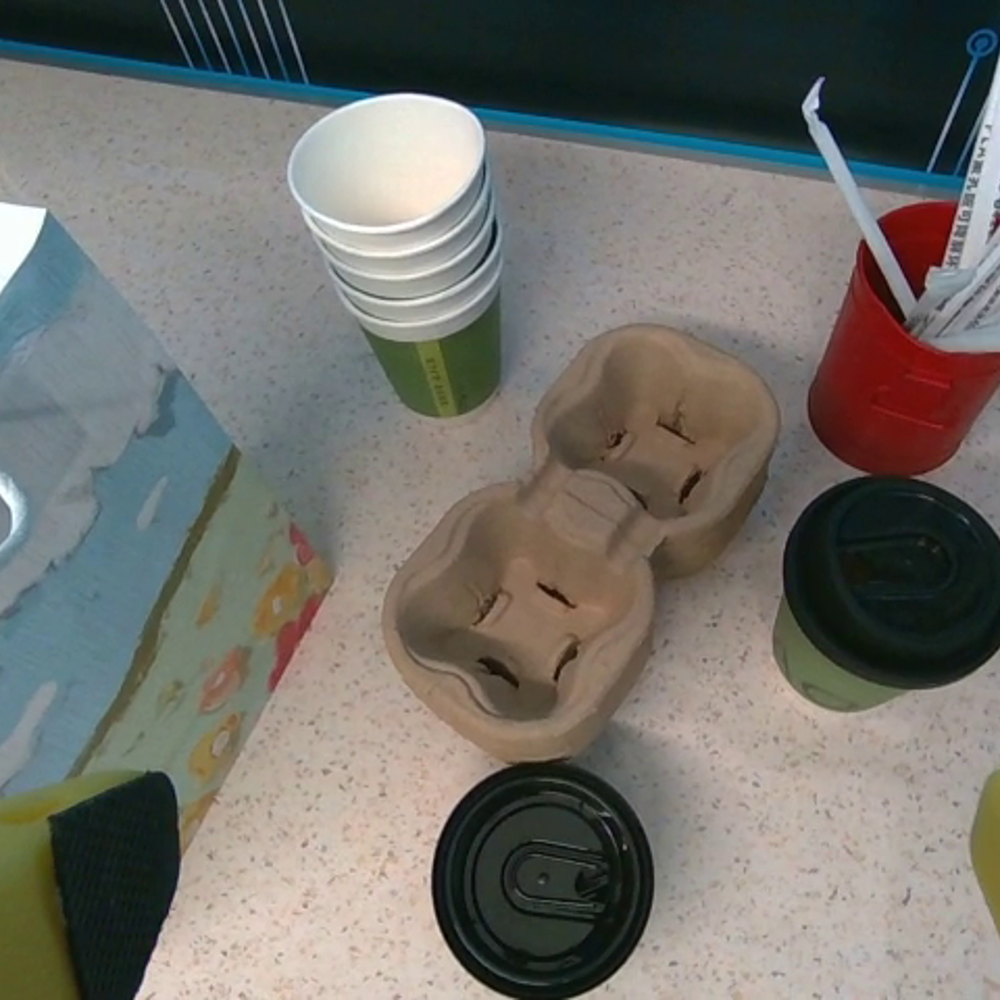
Q1. Pulling the takeout coffee toward the side edge of the photo it's farthest from: right or left?
A1. left

Q2. Counting items across the picture from one side, which side, right or left, should you count from for the takeout coffee to be counted before the loose carrier?
A2. right

